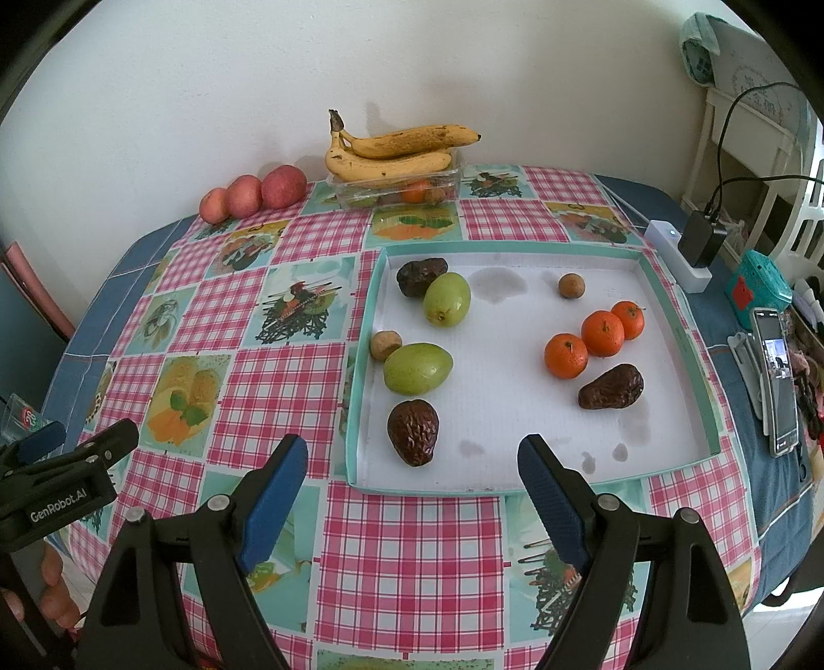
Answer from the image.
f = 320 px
Q1. In the camera image, the orange near x=565, y=354 is absent from which side of the smooth green fruit near x=416, y=368: right or left?
A1. Left.

Q2. In the picture, if the smooth green fruit near x=416, y=368 slid a little to the left, would the sideways gap between the smooth green fruit near x=416, y=368 and the orange near x=565, y=354 widen?
A2. Yes.

